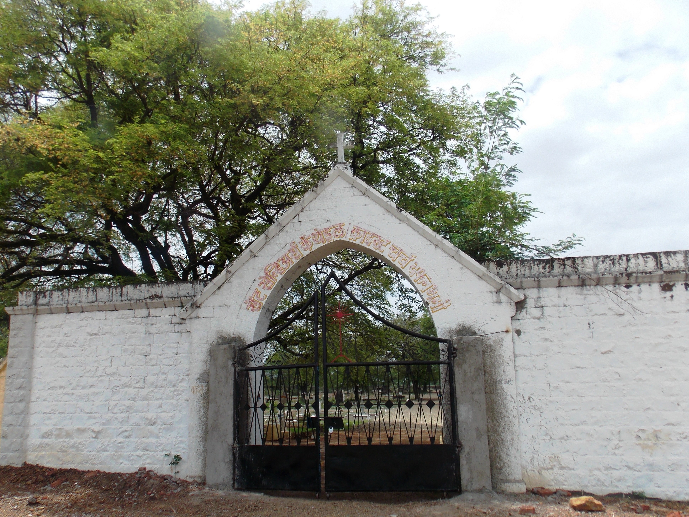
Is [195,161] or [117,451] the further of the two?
[195,161]

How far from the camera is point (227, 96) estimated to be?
9.43m

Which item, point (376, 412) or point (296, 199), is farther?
point (296, 199)

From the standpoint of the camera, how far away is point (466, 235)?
308 inches

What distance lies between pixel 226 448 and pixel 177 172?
5.63 metres

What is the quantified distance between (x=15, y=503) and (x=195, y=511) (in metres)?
2.15

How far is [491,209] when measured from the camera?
30.5ft

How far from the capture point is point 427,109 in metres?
12.5

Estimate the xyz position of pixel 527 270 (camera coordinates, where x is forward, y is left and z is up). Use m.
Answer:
(5.83, -2.09, -0.13)

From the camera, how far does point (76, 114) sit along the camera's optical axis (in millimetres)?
9660

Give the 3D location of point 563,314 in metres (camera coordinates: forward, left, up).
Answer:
(5.65, -2.43, -0.62)

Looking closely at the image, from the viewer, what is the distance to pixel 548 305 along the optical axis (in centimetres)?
570

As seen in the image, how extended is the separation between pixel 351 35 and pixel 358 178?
890 centimetres

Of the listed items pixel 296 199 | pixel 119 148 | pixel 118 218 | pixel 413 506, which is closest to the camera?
pixel 413 506

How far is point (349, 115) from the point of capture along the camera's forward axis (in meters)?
11.4

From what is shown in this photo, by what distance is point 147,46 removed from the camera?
333 inches

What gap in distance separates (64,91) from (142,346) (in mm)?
6323

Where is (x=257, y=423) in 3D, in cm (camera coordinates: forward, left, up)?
(620, 106, -202)

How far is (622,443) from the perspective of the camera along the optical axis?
5301 mm

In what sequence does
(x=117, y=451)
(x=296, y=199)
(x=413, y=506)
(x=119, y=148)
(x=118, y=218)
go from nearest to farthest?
(x=413, y=506) → (x=117, y=451) → (x=119, y=148) → (x=118, y=218) → (x=296, y=199)

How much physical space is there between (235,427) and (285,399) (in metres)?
0.68

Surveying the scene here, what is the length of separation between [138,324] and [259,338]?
5.41 feet

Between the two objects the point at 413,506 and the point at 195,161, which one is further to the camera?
the point at 195,161
